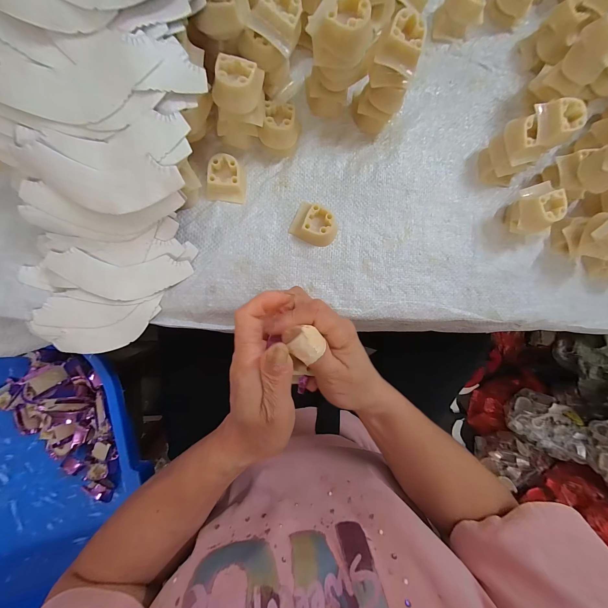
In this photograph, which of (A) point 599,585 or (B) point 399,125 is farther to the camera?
(B) point 399,125

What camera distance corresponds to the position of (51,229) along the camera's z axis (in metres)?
0.214

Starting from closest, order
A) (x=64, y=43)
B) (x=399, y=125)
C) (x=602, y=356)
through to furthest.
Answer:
(x=64, y=43), (x=399, y=125), (x=602, y=356)

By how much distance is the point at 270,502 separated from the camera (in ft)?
0.741

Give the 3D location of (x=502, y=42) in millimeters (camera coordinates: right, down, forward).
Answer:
(242, -319, 312)

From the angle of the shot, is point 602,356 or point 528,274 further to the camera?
point 602,356

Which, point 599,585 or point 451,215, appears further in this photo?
point 451,215

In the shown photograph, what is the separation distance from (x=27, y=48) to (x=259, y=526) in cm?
37.4

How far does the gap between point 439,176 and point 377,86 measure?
117 mm

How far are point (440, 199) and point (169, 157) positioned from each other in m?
0.275

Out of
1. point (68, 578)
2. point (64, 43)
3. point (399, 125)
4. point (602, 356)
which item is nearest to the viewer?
point (64, 43)

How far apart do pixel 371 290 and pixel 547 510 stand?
23.4 centimetres

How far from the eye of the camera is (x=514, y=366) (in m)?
1.009

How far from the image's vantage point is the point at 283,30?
0.205m

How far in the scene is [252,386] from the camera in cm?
16.8

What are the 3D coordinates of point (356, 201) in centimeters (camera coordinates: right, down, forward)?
(5.7, -11.2, 27.9)

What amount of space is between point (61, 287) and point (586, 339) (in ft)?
3.857

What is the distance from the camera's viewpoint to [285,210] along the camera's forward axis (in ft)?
0.882

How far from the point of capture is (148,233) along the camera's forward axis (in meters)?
0.226

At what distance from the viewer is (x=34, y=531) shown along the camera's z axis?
1.484 ft

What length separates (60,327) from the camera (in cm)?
23.6

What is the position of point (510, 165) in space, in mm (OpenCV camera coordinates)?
(217, -146, 268)

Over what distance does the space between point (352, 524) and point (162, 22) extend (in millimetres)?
393
